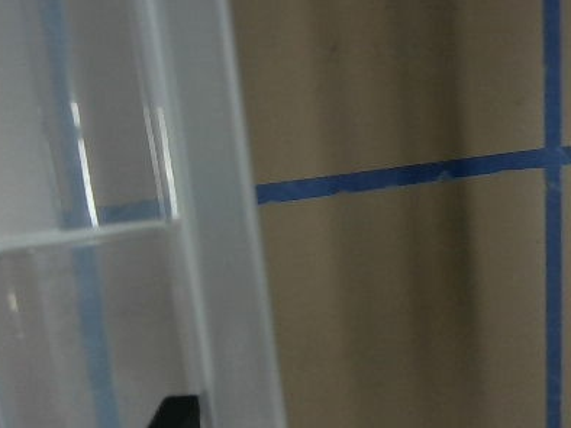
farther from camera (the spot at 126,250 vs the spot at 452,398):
spot at 452,398
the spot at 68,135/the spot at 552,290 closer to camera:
spot at 68,135
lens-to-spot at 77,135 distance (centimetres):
30.6
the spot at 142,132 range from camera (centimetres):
30.9
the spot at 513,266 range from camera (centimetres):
35.8
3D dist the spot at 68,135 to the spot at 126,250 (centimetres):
5.9
